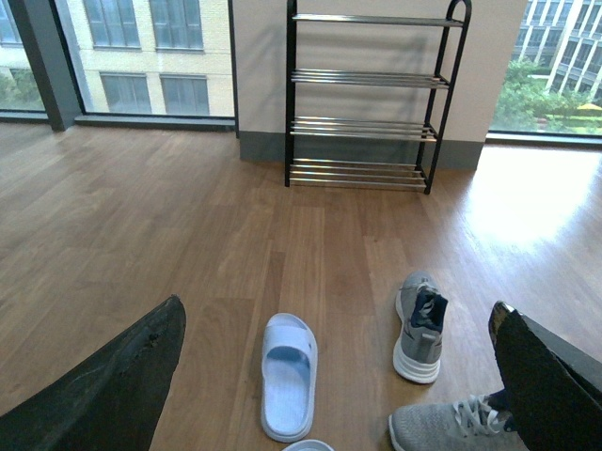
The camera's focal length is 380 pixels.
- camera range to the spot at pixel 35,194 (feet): 4.0
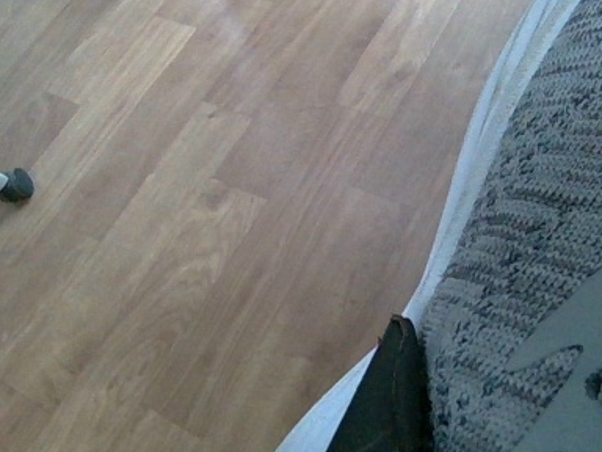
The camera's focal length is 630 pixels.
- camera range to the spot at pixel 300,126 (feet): 3.0
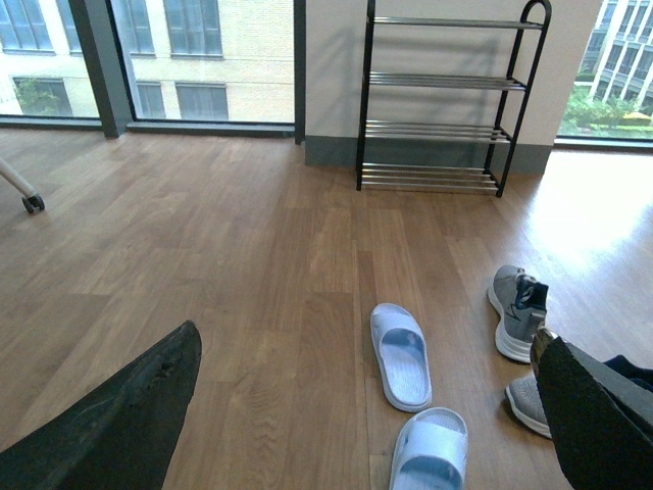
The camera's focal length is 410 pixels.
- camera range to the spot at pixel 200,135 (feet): 6.3
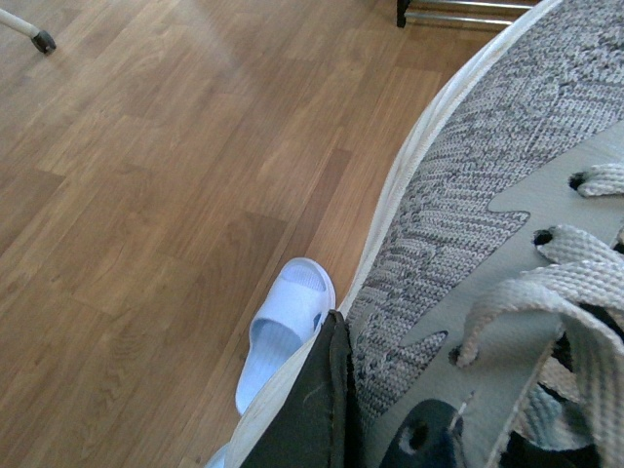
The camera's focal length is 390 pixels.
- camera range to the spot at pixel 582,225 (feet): 0.2
